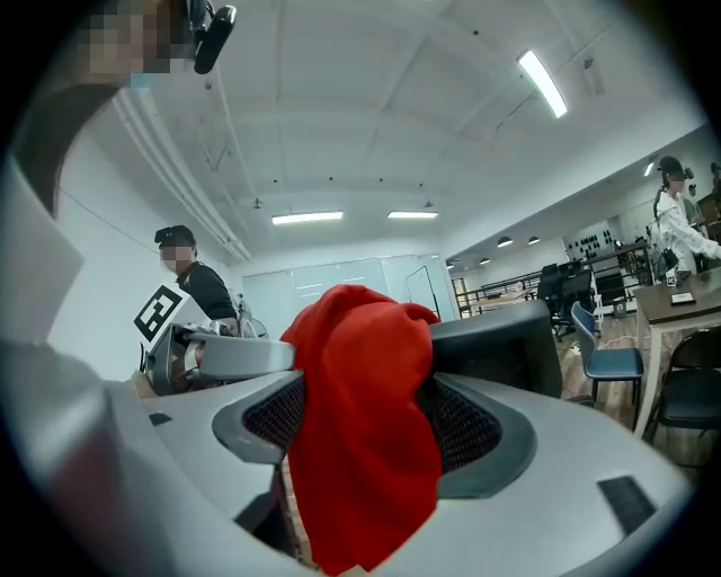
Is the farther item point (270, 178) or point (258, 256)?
point (258, 256)

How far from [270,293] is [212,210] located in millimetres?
2343

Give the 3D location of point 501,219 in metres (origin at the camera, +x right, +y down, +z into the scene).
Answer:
(3.459, -1.717, 3.345)

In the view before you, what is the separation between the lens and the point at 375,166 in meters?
3.124

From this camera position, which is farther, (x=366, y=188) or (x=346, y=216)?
(x=346, y=216)

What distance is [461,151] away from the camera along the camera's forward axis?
2.804 m

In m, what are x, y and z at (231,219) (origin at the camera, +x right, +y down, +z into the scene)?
(-3.024, -1.603, 3.207)

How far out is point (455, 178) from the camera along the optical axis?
12.117 feet

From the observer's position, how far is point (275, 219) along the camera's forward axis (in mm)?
2670

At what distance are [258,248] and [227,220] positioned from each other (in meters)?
1.023

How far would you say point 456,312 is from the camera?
17.100 feet

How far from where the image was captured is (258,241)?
3871mm

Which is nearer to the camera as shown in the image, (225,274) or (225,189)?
(225,189)

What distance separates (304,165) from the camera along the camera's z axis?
2.732m

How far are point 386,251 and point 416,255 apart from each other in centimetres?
100.7

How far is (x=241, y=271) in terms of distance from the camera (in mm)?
3644

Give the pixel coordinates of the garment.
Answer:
(363,407)

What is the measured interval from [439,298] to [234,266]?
19.260 feet
